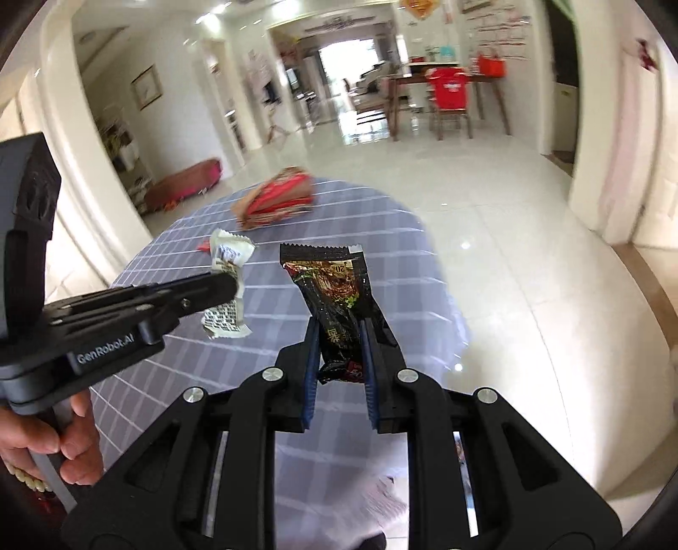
Which is nearest the camera out of the low bench located at (x=186, y=181) and the black snack wrapper located at (x=334, y=279)?
a. the low bench
b. the black snack wrapper
Answer: b
Please tell me the depth of point (x=450, y=267) as seen from the camera.
a. 1.16 metres
b. 0.60 metres
c. 0.31 metres
d. 0.16 metres
Answer: a
What distance separates point (x=450, y=267) from the black snack wrapper located at (x=334, y=279)?
a. 0.61 metres
b. 2.19 metres
c. 1.16 metres
Answer: c
Distance of point (x=441, y=197) from the lens?
a. 1.61 metres
b. 0.96 metres
c. 0.58 metres
d. 0.34 metres
Answer: a
what is distance between point (x=316, y=306) and point (x=323, y=423)
a. 0.30 metres
b. 0.09 metres
c. 0.05 metres
d. 0.16 metres
Answer: b
Who is nearer to the camera, point (x=219, y=93) or point (x=316, y=306)?
a. point (x=316, y=306)
b. point (x=219, y=93)
Answer: a
Tell me how far into the scene point (x=323, y=423) sits, measured from the camera.
a. 0.15 metres
b. 0.09 metres
Answer: a
Does point (x=529, y=290) or point (x=421, y=95) sit farther from the camera?
a. point (x=421, y=95)
b. point (x=529, y=290)
Answer: a
